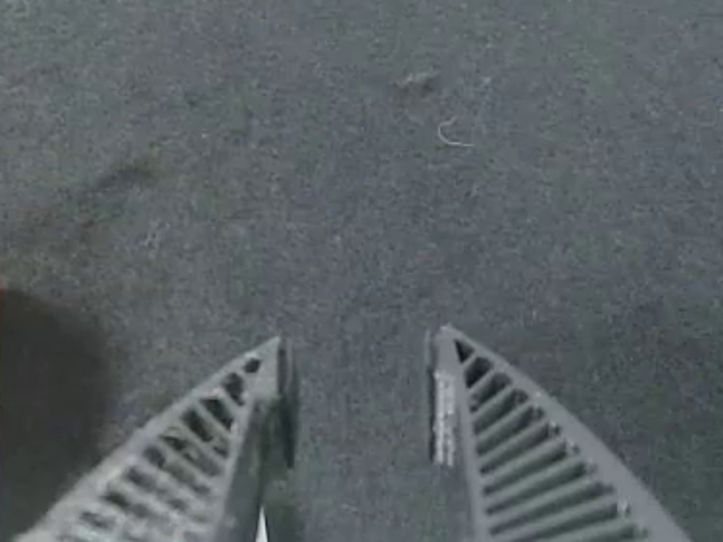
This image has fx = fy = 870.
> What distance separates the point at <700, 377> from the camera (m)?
Approx. 0.204 m
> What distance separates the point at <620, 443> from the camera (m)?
Approx. 0.198 m
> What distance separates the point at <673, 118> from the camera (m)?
Approx. 0.241 m
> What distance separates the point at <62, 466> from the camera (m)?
Approx. 0.203 m
